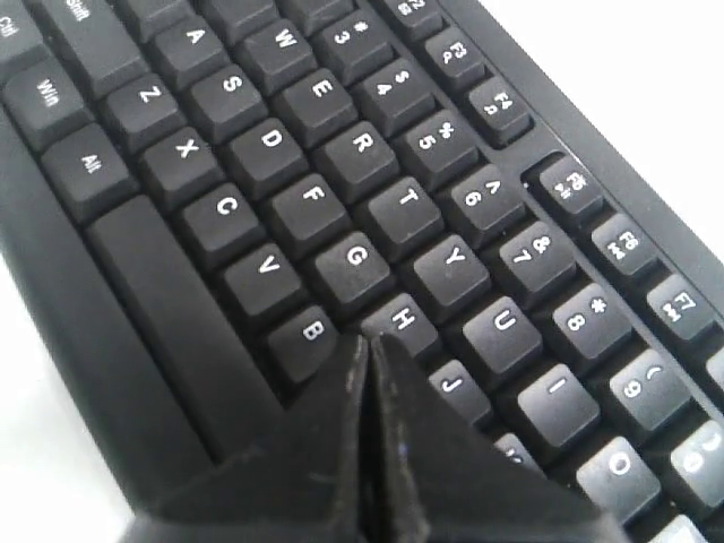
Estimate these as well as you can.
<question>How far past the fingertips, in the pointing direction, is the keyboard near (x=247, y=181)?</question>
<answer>The axial distance from the jaws to the keyboard near (x=247, y=181) is 36 millimetres.</answer>
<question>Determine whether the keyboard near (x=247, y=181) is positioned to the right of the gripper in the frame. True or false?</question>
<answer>False.</answer>
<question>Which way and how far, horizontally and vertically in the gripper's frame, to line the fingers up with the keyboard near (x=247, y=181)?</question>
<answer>The alignment correction needed for the keyboard near (x=247, y=181) in the gripper's own frame is 30 millimetres to the left and 41 millimetres up.</answer>
